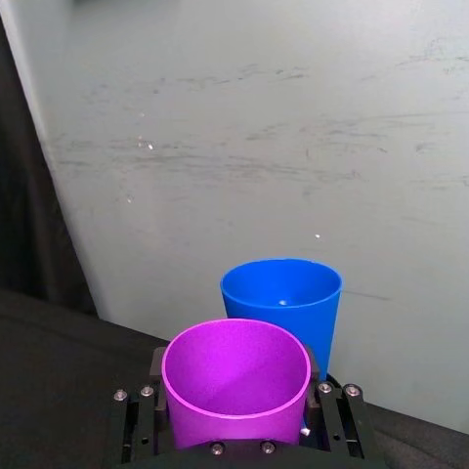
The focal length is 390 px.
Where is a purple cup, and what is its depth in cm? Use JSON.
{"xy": [234, 373], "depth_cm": 16.4}
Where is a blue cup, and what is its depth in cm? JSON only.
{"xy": [293, 293], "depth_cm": 23.1}
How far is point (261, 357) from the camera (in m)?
0.16
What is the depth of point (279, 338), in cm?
15.2
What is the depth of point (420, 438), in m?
0.30
